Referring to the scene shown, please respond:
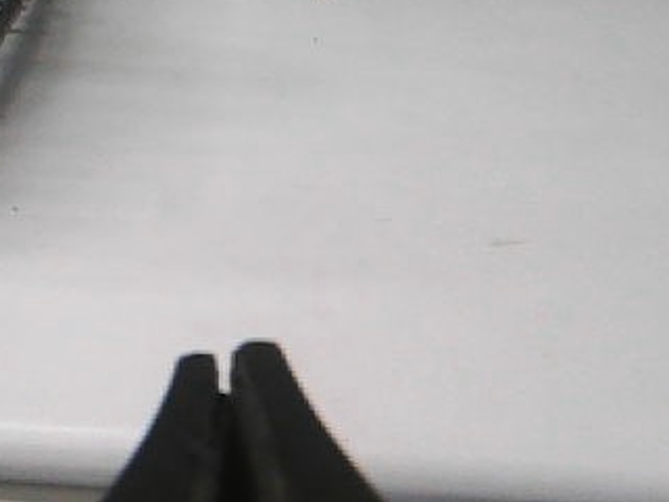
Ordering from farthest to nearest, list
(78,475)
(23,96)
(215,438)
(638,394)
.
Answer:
(23,96)
(638,394)
(78,475)
(215,438)

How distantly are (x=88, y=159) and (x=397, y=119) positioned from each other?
0.159 m

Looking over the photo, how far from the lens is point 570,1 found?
0.664 metres

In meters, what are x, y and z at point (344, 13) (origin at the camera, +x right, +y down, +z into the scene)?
(0.007, -0.145, 0.623)

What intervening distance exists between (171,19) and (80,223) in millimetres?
210

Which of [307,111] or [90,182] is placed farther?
[307,111]

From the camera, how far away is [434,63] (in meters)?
0.578

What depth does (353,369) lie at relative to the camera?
377mm

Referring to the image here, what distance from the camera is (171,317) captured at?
15.26 inches

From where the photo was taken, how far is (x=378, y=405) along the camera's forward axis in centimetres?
36.5

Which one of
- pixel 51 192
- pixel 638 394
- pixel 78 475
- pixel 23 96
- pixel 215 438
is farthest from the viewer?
pixel 23 96

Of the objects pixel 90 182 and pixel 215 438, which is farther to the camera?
pixel 90 182

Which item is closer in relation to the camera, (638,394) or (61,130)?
(638,394)

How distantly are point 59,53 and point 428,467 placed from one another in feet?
1.059

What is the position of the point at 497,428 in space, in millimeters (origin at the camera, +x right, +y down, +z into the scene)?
(54, 59, 364)

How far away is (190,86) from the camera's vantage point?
532 mm

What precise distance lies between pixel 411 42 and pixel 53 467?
13.88 inches

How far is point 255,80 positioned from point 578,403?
254 millimetres

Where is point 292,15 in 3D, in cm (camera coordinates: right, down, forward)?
(-2.5, -14.3, 61.4)

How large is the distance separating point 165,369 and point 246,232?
87 mm

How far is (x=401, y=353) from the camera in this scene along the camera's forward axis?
1.269 feet

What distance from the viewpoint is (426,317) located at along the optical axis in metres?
0.404

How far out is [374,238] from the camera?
0.441m
